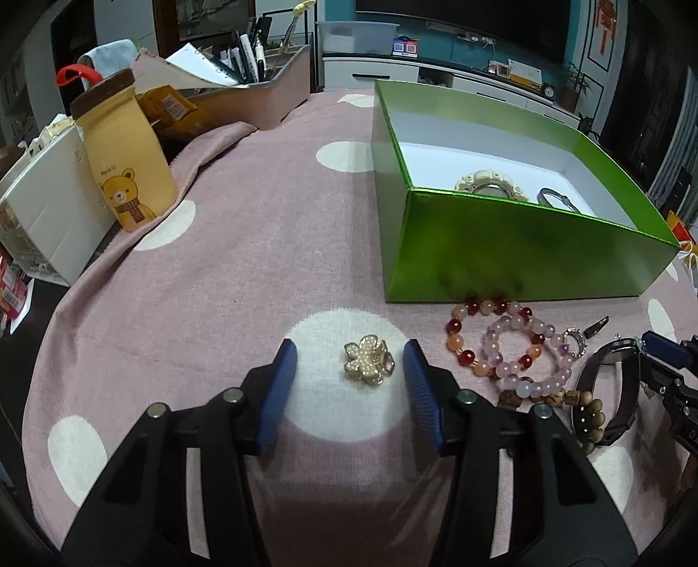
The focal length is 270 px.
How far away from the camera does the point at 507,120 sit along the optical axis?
0.22m

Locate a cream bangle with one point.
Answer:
(489, 186)

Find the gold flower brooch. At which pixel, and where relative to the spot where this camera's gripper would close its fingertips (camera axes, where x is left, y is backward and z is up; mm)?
[369, 360], offset (-9, 13, -3)

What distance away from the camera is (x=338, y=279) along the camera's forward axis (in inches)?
6.07

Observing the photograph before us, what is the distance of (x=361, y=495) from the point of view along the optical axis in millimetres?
85

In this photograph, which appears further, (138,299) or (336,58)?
(336,58)

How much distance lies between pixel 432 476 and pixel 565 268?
129mm

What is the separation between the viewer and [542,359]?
4.73 inches

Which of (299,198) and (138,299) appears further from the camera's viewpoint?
(299,198)

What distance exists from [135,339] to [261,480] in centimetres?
11.1

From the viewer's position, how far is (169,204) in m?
0.20

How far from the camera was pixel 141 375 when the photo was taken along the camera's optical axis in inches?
4.33

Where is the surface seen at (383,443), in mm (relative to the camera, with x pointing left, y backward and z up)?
(-15, -100, -73)

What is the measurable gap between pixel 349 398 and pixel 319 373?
0.062 feet

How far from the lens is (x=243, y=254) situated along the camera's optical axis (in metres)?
0.16

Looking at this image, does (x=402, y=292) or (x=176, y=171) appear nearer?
(x=402, y=292)

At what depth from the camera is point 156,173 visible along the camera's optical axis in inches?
6.87

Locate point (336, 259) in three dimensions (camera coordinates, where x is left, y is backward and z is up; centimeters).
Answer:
(0.8, -16.3, 1.0)

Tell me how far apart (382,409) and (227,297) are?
0.10 m

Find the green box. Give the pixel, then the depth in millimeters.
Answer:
[515,244], 104 millimeters
